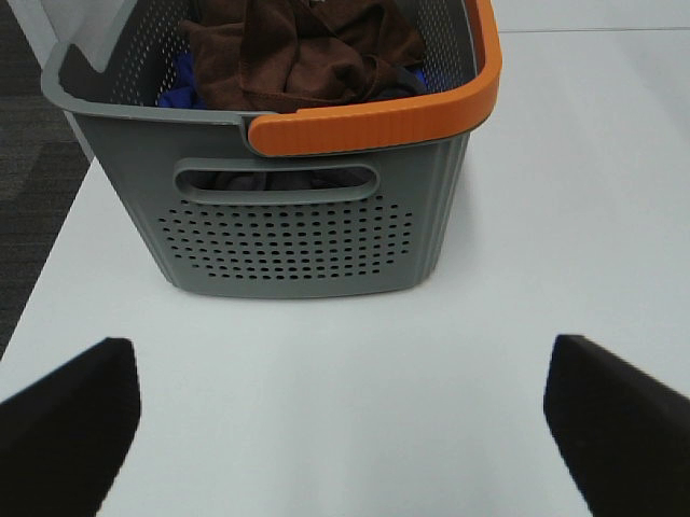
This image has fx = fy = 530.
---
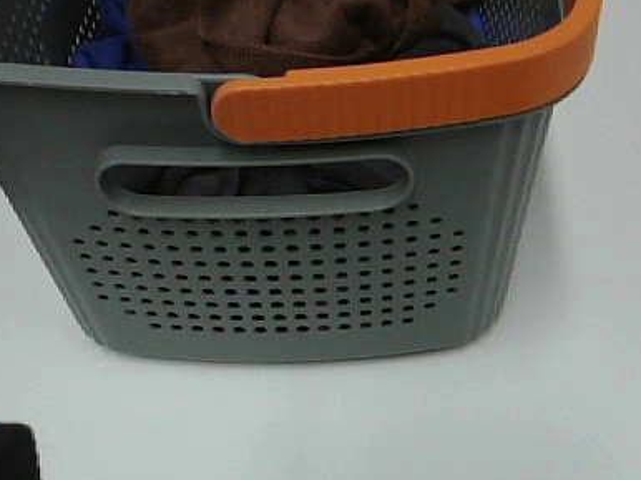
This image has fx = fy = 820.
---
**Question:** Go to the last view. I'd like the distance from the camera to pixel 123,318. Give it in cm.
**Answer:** 40.4 cm.

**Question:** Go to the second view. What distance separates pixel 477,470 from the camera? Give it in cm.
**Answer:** 38.2 cm.

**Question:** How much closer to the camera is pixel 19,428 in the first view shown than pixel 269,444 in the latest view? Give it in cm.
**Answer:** 31.8 cm.

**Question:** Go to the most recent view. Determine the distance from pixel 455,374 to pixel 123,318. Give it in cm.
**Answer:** 16.9 cm.

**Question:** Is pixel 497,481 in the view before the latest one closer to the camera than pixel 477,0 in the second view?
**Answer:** Yes.

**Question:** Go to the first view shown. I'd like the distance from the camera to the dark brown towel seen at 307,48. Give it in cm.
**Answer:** 45.4 cm.

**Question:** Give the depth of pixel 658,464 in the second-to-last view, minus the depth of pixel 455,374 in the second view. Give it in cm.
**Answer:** -33.4 cm.

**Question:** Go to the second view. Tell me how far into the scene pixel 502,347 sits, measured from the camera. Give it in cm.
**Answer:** 42.8 cm.

